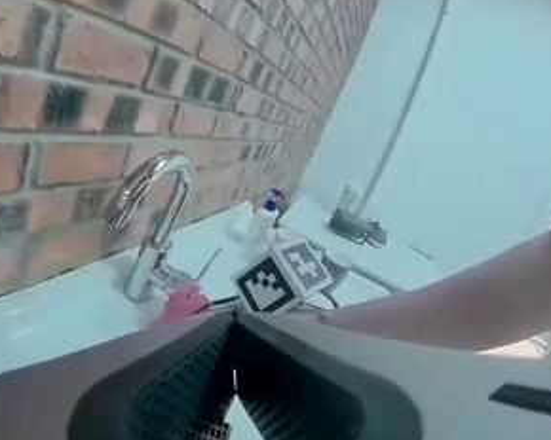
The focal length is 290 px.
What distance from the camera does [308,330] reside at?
0.320 ft

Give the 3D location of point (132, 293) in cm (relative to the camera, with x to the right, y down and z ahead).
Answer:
(-21.6, 11.8, 40.8)

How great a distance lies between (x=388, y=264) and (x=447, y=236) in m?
0.59

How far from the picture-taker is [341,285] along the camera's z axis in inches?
31.15

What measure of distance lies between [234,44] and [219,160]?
25.0 centimetres

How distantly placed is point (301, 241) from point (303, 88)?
66.4 cm

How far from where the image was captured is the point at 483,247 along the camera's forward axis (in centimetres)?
153.5

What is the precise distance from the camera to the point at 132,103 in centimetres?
28.9

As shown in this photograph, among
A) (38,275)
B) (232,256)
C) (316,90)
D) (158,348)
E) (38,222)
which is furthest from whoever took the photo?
(316,90)

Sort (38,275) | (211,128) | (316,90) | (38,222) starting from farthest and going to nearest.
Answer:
1. (316,90)
2. (211,128)
3. (38,275)
4. (38,222)

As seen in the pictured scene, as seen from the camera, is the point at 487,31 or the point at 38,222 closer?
the point at 38,222

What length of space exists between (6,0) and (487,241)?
79.69 inches

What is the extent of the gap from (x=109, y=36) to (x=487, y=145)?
5.847ft

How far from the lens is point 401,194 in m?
1.56

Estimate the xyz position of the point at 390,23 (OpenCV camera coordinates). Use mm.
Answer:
(670, -1056, 1317)

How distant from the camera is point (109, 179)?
1.066ft

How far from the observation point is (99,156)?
0.29m

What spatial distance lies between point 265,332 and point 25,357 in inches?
12.93

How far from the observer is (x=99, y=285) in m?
0.38

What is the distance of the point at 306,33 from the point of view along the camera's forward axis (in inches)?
24.99

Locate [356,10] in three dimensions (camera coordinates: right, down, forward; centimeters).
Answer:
(35.2, -83.2, 95.9)

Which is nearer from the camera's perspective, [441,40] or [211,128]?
[211,128]

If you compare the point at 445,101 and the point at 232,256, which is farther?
the point at 445,101
